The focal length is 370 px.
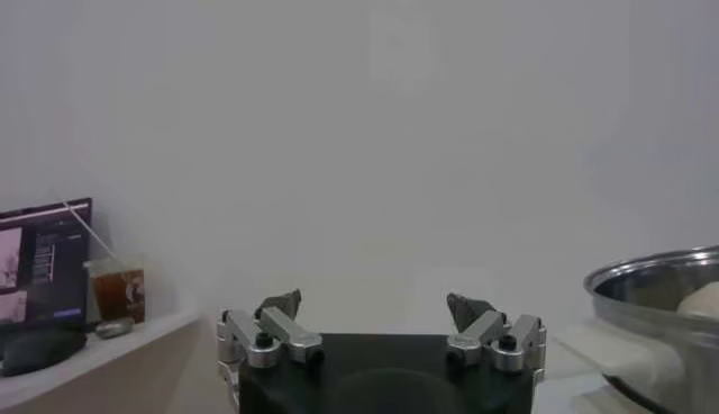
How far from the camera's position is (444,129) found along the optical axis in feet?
2.185

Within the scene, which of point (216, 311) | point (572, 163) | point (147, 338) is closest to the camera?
point (147, 338)

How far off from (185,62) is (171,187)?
24.8cm

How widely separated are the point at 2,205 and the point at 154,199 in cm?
35.2

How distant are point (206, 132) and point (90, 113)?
0.853 ft

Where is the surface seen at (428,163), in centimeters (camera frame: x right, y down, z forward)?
(12.1, -8.1, 66.8)

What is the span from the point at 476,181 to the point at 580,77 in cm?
25.5

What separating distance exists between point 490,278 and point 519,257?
63 millimetres

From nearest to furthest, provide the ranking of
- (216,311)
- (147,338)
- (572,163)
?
(147,338)
(572,163)
(216,311)

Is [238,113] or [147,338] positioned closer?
[147,338]

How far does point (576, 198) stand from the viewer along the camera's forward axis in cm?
63.8

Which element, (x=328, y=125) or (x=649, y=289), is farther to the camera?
(x=328, y=125)

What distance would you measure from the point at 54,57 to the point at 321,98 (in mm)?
580

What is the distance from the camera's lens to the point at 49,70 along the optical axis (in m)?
0.763

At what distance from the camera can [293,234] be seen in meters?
0.695

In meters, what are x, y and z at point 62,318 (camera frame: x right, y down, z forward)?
(-0.556, 0.205, 0.680)

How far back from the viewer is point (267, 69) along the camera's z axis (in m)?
0.706

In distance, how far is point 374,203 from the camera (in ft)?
2.226

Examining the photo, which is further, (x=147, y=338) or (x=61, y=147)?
(x=61, y=147)

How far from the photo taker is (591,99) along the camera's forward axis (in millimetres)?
638

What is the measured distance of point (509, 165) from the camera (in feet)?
2.138

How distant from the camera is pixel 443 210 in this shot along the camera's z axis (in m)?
0.664

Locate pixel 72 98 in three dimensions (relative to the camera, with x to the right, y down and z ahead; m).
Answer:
(-0.598, -0.227, 0.757)
